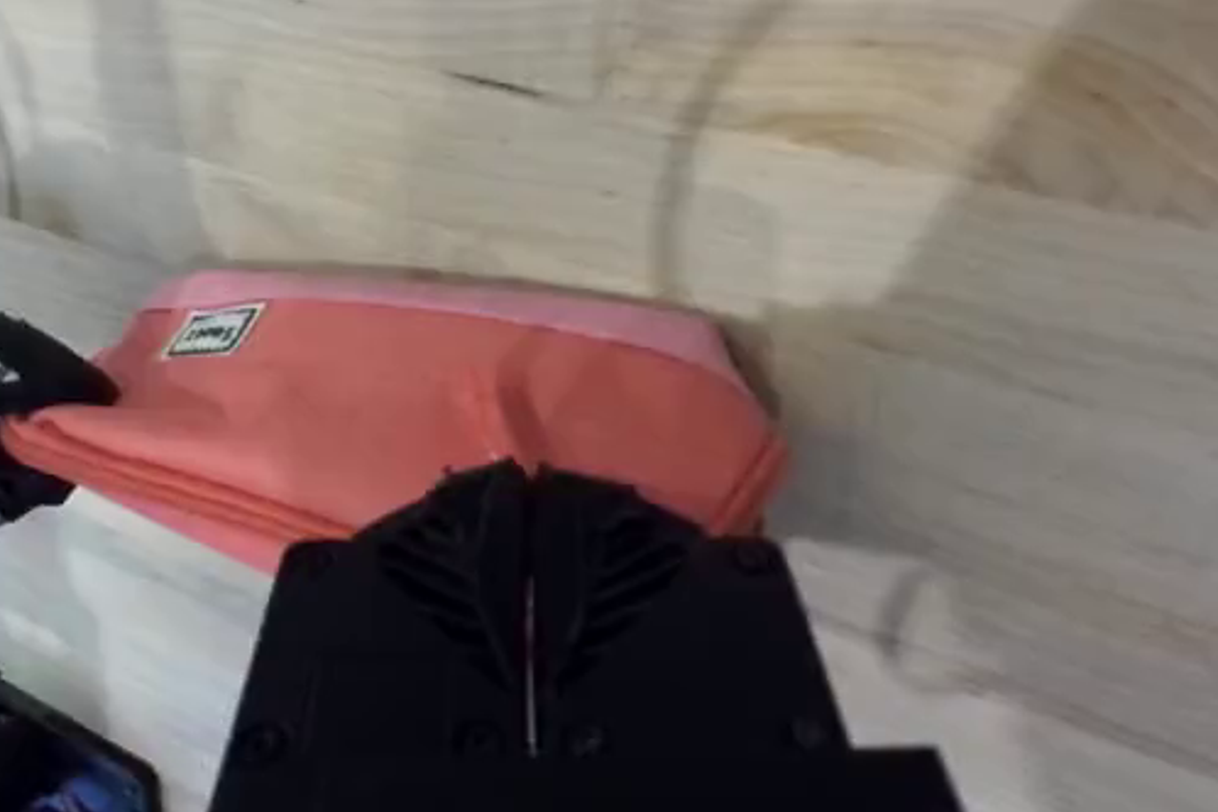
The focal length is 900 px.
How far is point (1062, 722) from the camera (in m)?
0.252
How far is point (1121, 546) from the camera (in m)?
0.227
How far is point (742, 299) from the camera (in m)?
0.246
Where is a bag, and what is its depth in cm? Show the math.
Location: (394, 412)
Edges: (3, 420), (776, 420)
Size in pixels = 776 - 3 = 773 px
Physical size ≈ 22.1 cm
Depth = focal length * physical size / size in pixels = 900 * 22.1 / 773 = 25.7 cm
